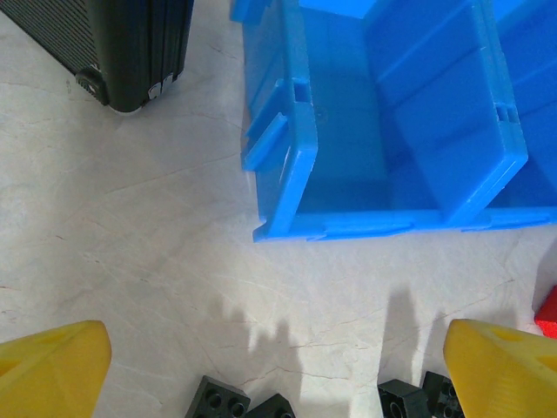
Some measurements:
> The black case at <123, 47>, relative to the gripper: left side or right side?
left
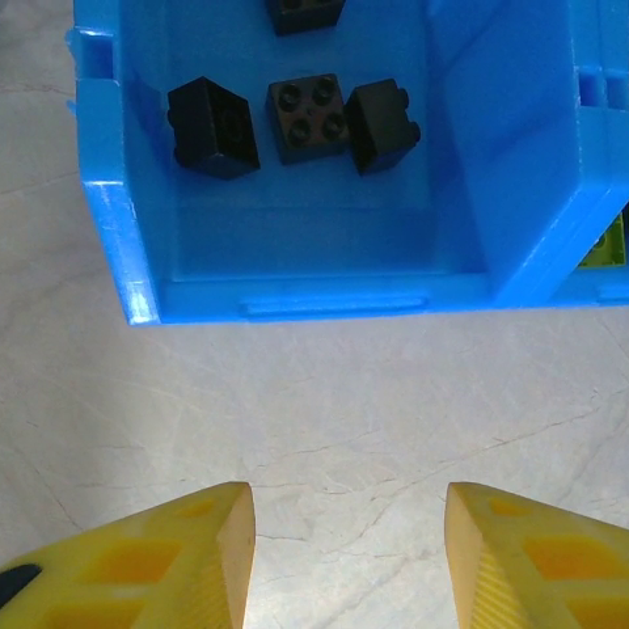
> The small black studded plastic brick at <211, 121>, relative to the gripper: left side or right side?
left
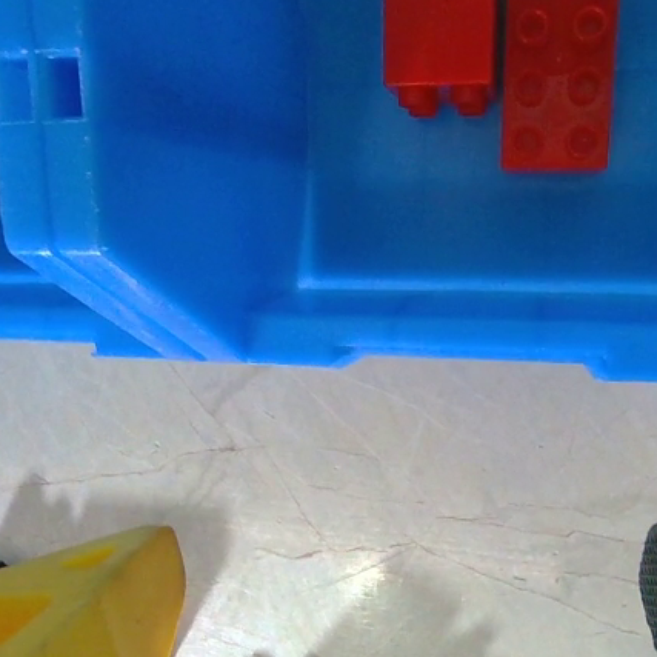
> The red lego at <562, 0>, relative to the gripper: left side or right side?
right
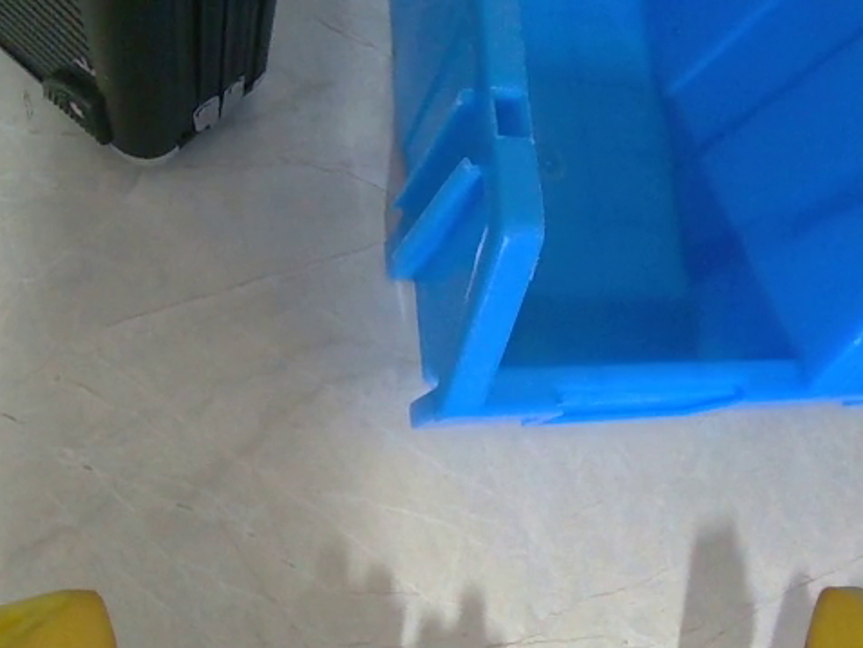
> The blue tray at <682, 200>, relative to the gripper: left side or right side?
right
